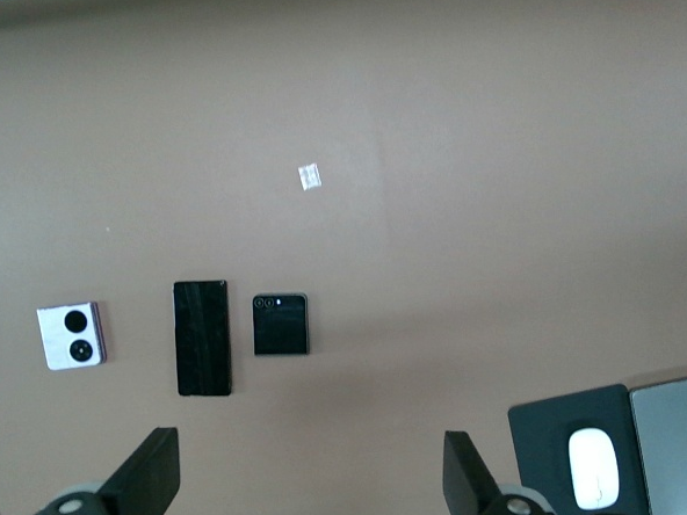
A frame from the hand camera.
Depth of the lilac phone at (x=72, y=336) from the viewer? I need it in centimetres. It's roughly 59.9 cm from the lens.
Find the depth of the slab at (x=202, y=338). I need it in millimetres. That's 597 mm.
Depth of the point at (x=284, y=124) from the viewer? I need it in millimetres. Looks like 586 mm.
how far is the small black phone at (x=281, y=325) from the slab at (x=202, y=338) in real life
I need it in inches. It comes to 4.2 in.
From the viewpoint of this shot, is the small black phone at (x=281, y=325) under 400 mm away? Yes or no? no
